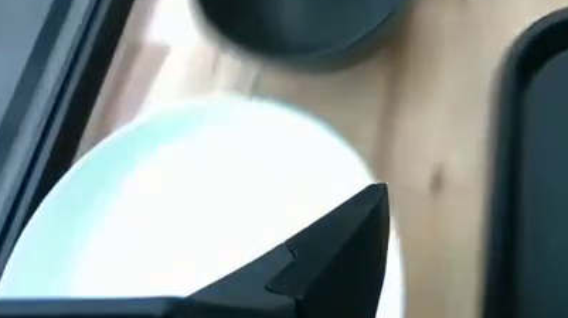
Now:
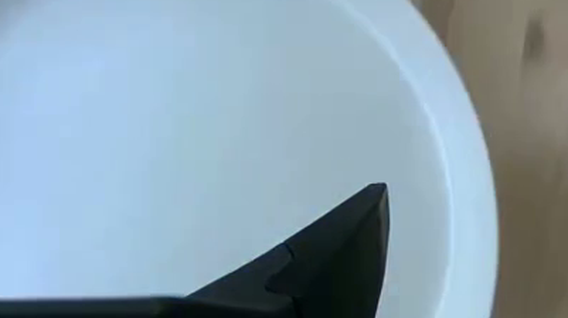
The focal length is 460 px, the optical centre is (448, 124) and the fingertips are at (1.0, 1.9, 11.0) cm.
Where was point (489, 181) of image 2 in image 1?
[400, 272]
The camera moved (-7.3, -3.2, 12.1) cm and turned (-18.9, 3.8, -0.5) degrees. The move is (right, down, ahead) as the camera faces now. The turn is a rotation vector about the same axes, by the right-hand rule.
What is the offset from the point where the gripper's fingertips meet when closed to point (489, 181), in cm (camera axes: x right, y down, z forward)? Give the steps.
Same point in image 1: (400, 272)
Lens distortion: small
With the camera's turn undone = (400, 272) rotated by (18.9, -3.8, 0.5) degrees = (371, 115)
Parallax in x = 371 − 489 = -118 px
Pixels from centre = 371 − 448 = -77 px
Depth = (focal length × move right − pixels from centre × move ahead) / parallax = (460 × (-7.3) − (-77) × 12.1) / (-118) = (-3358 − (-931.7)) / (-118) = -2426.3 / (-118) = 20.6 cm
Right of the camera = (x − centre x) × depth / focal length = (489 − 448) × 20.6 / 460 = 1.8 cm
Down from the camera = (y − centre y) × depth / focal length = (181 − 124) × 20.6 / 460 = 2.6 cm
From the fingertips = (right, down, depth) − fingertips = (1.8, 2.6, 20.6) − (1.0, 1.9, 11.0) = (0.8, 0.7, 9.6) cm
Between the fingers? no
